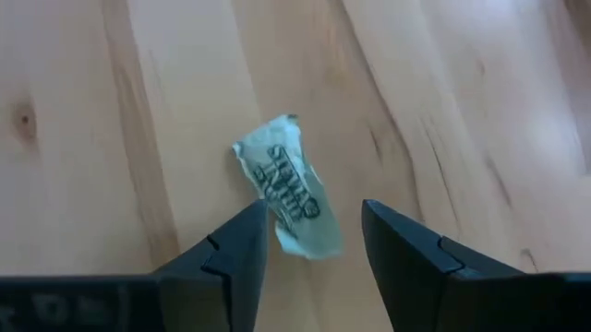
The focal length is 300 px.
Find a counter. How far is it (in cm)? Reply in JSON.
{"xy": [83, 138], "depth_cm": 12.0}
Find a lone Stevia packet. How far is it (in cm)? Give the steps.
Pixel: (288, 187)
Edge pixels: (262, 125), (314, 259)
Apparent span = sqrt((314 - 262)^2 + (259 - 125)^2) = 144 px
True span: about 5.6 cm
Distance = focal length * true span / apparent span = 300 * 5.6 / 144 = 11.7 cm
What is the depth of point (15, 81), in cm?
12.2
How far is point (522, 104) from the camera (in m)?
0.139
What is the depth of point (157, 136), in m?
0.123
